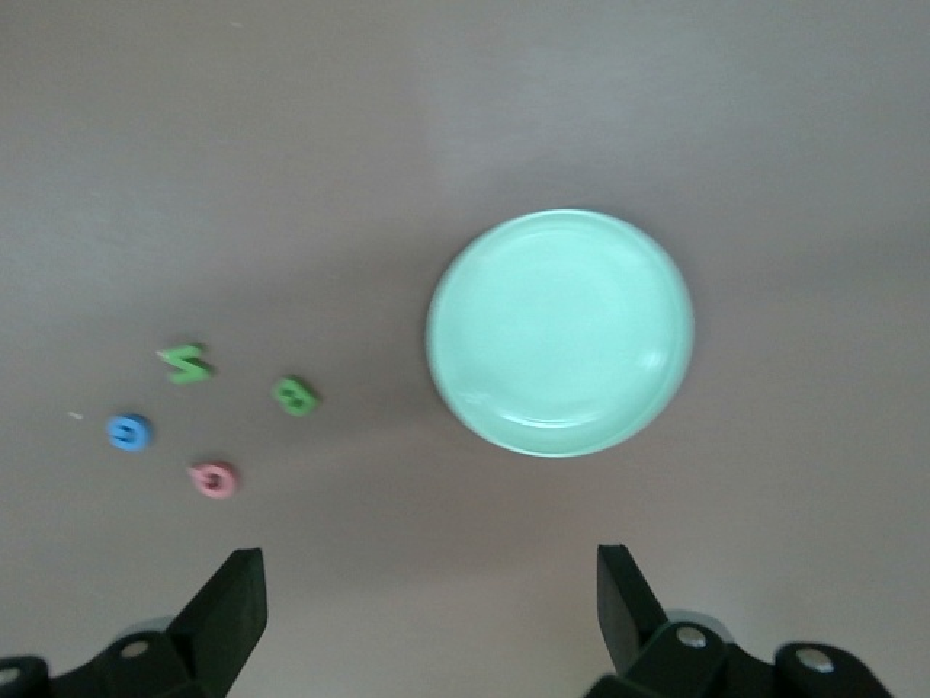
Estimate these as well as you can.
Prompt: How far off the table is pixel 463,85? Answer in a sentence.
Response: Measured up from the table, pixel 463,85 is at 0.0cm.

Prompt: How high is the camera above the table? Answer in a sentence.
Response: The lens's height over the table is 44.4cm.

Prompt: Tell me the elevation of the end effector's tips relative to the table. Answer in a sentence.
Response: To bring its tips level with the table, the hand must descend 30.5cm.

